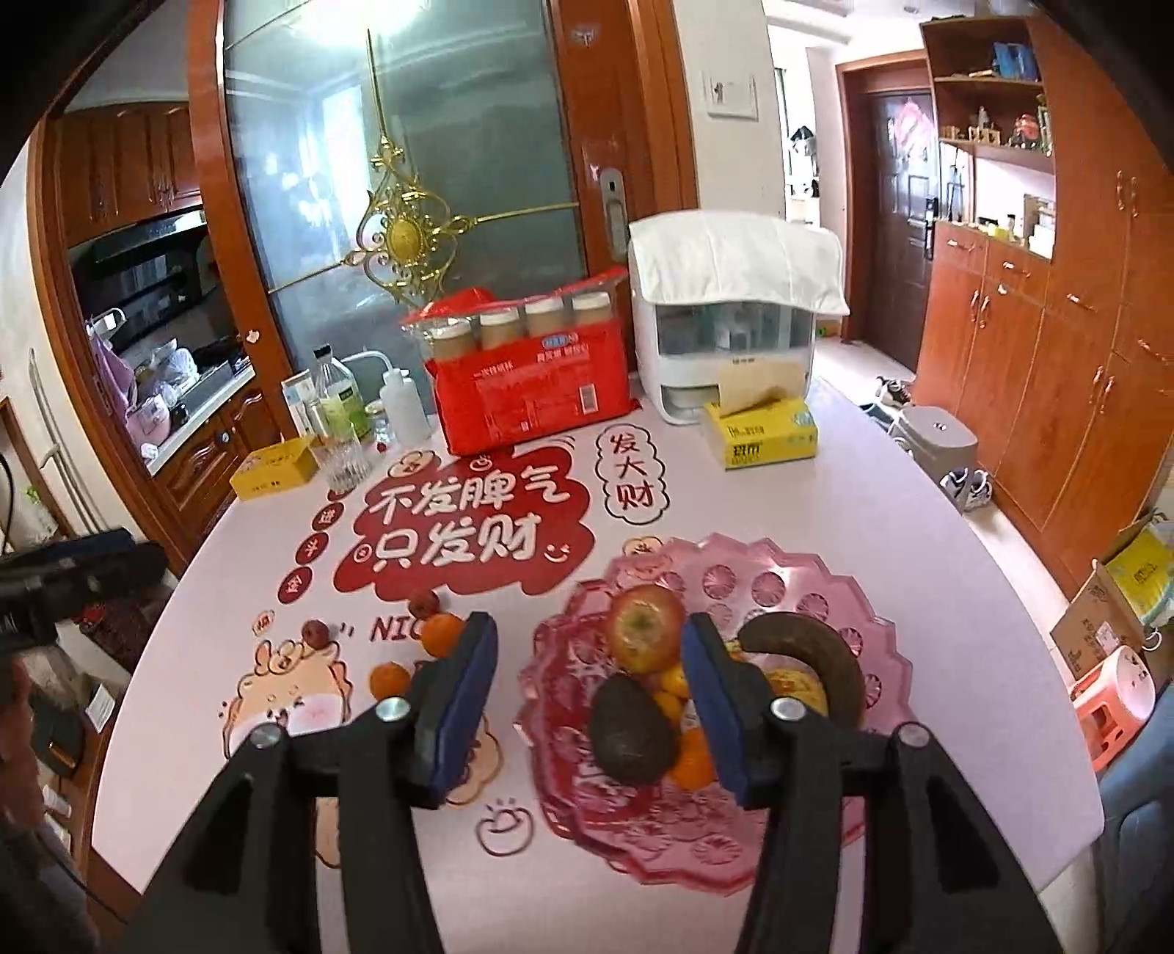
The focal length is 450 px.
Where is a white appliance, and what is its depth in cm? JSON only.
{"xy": [727, 289], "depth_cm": 48.0}
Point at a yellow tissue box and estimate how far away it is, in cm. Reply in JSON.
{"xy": [776, 432], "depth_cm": 51.3}
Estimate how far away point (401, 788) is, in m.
0.063
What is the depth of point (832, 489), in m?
0.493
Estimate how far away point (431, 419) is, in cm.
76.7
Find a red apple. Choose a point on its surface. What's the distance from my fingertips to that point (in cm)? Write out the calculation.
Where the fingertips would meet: pixel (592, 628), depth ≈ 12.9 cm
Red apple: pixel (646, 617), depth ≈ 30.3 cm
Forward = object depth − fingertip depth = 30.3 − 12.9 = 17.4 cm
Right of the fingertips ≈ 3.9 cm
Down from the fingertips ≈ 4.1 cm
Distance = √(forward² + right² + down²) = √(17.4² + 3.9² + 4.1²) = 18.3 cm
